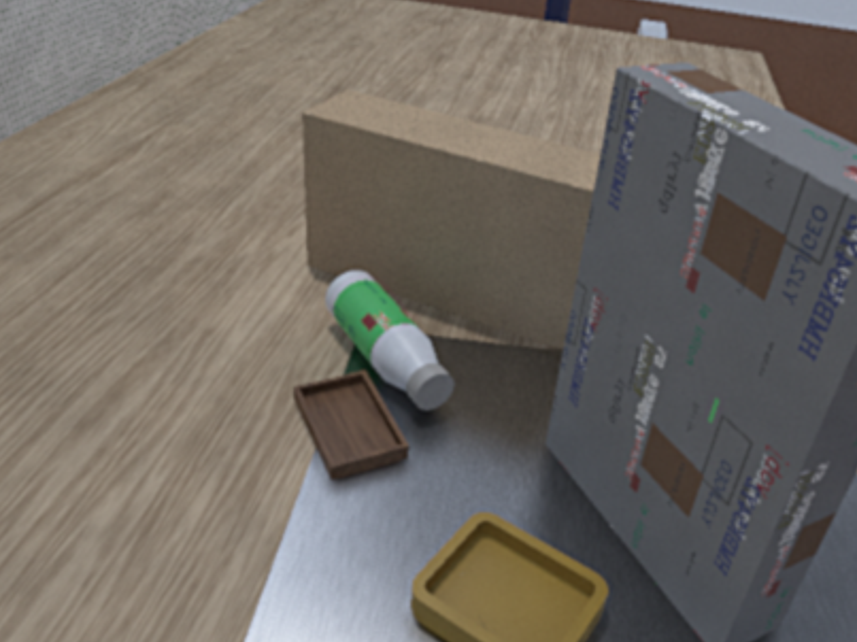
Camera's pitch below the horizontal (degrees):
35
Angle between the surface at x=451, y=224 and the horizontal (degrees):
90
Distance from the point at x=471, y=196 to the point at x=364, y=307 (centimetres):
11.5
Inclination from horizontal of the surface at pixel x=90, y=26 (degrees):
90
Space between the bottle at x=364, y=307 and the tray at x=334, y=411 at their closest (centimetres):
0.7
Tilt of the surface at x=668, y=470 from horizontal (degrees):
90
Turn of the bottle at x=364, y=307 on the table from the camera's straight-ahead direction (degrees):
32
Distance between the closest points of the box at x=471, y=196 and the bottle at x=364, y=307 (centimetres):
3.1
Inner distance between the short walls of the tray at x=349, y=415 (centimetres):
7.6
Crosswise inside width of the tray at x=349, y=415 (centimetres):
4.5
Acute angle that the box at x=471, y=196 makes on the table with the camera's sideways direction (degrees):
27
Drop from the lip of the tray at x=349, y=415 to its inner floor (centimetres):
0.8
